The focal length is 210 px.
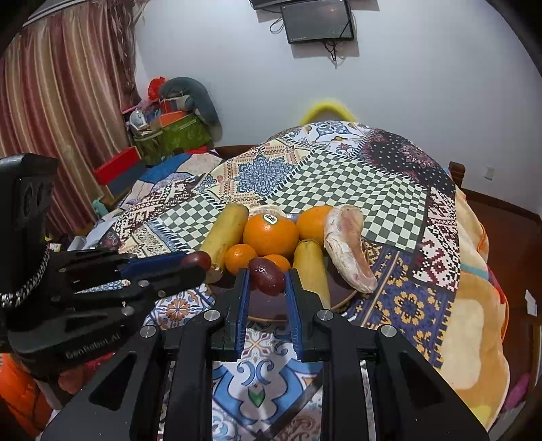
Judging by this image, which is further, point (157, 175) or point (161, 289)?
point (157, 175)

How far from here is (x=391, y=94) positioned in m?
0.881

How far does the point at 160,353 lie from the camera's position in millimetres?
61

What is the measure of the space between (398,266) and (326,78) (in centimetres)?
124.9

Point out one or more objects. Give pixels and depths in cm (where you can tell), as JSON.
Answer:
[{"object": "wall screen", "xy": [318, 20]}, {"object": "dark red date-like fruit", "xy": [266, 275], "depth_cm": 11.4}]

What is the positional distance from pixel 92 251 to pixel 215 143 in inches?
70.62

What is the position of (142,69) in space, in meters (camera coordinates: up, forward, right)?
(1.553, 1.390, -1.229)

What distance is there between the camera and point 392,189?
1.029 ft

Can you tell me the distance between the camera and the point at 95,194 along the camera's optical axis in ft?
4.407

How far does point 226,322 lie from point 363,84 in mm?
1350

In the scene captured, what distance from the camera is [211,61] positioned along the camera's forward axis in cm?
118.4

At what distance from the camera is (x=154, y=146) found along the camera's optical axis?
1405 millimetres

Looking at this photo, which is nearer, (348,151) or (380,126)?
(348,151)

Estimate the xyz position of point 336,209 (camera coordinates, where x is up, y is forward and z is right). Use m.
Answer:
(0.016, 0.214, 0.077)

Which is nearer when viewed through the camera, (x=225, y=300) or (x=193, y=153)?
(x=225, y=300)

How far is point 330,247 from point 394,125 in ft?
4.150

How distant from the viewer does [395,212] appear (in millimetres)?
272

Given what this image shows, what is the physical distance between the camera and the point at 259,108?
4.402 feet
